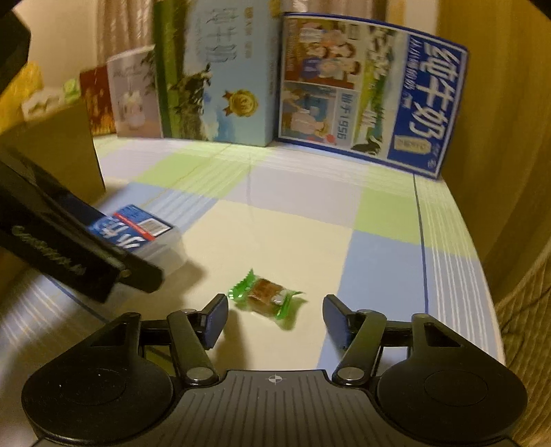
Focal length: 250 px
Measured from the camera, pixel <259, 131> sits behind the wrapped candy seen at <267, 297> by 0.221 metres.
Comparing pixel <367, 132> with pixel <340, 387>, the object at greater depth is pixel <367, 132>.
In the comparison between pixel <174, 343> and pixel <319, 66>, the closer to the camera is pixel <174, 343>.
